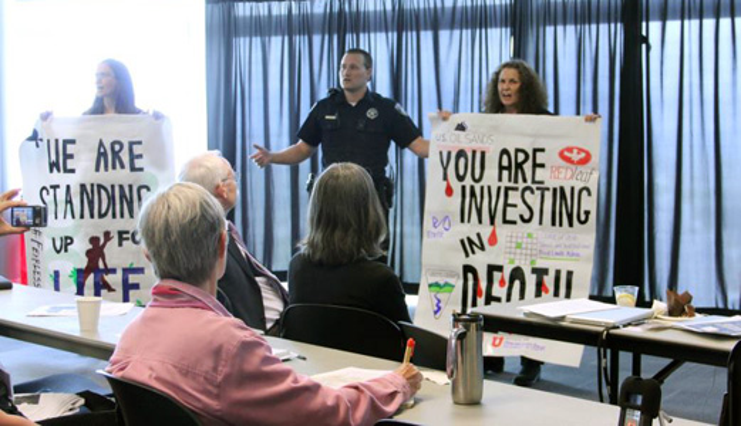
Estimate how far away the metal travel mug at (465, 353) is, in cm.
168.2
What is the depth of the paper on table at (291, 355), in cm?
204.7
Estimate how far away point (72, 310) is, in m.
2.671
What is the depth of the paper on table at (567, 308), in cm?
277.7
